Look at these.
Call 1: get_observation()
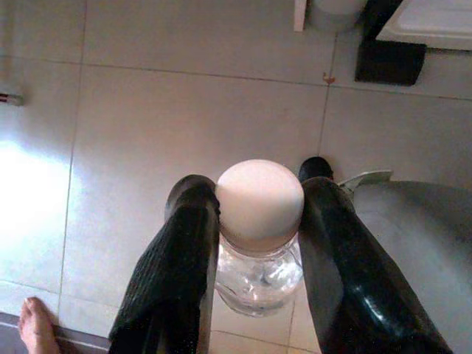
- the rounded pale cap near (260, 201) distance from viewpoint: 3.4 inches
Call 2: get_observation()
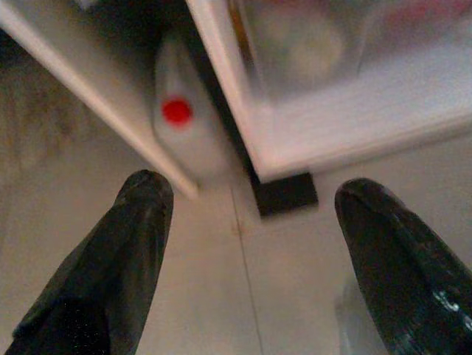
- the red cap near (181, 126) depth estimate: 16.4 inches
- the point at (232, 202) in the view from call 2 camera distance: 23.7 inches
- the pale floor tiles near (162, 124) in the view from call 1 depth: 26.1 inches
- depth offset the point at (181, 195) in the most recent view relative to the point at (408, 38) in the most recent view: 6.8 inches
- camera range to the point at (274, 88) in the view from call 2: 19.9 inches
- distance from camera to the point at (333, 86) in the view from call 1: 23.6 inches
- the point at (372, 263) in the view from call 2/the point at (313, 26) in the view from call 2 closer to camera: the point at (372, 263) in the view from call 2
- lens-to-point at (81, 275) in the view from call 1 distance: 29.1 inches
